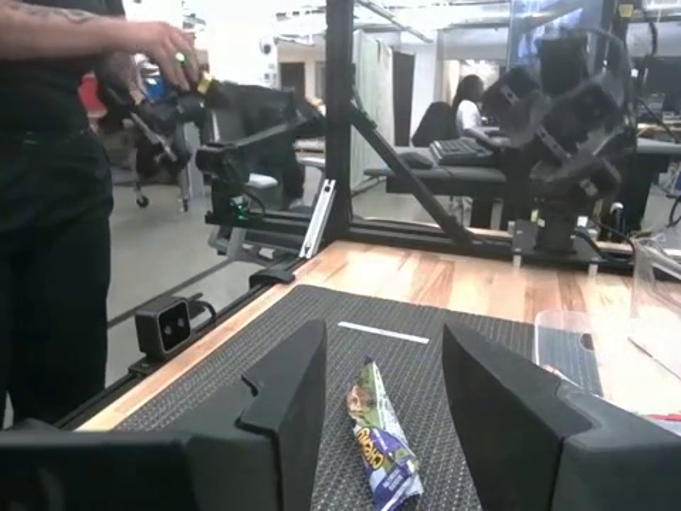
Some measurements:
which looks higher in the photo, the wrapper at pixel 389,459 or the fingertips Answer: In the photo, the fingertips appear higher than the wrapper at pixel 389,459.
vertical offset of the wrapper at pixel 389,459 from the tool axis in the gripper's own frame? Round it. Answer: The gripper should go 17 cm down.
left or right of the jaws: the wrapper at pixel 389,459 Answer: Right, I think.
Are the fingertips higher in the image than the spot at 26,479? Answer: Yes.
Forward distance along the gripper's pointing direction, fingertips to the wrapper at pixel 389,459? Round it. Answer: Something like 14 cm.
